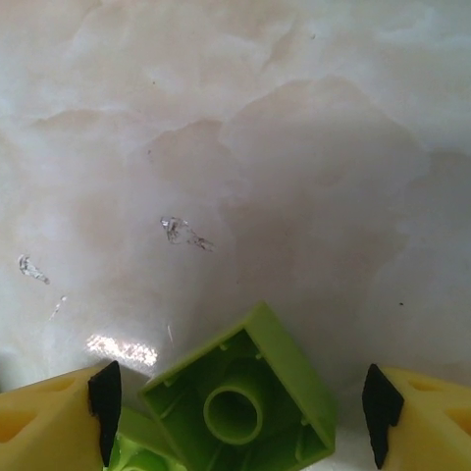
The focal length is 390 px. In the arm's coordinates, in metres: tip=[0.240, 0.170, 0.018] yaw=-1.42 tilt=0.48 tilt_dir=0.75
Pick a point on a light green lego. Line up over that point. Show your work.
Light green lego: pixel (248, 392)
Going straight down, the gripper lands at: (241, 385)
Offset right in the image ~ 0.005 m
Offset up in the image ~ 0.003 m
Image right, in the arm's axes = (cos(yaw), sin(yaw)) = (cos(-1.42), sin(-1.42)) = (0.150, -0.989)
Image up, in the arm's axes = (-sin(yaw), cos(yaw)) = (0.989, 0.150)
Move = offset right * image right + offset up * image up = 0.005 * (0.150, -0.989) + 0.003 * (0.989, 0.150) = (0.004, -0.004) m
New position = tip + move = (0.240, 0.170) + (0.004, -0.004) = (0.244, 0.166) m
Length of the move = sqrt(0.004**2 + (-0.004)**2) = 0.006 m
Lined up to begin with (within 0.02 m)? 0.006 < 0.02, so yes
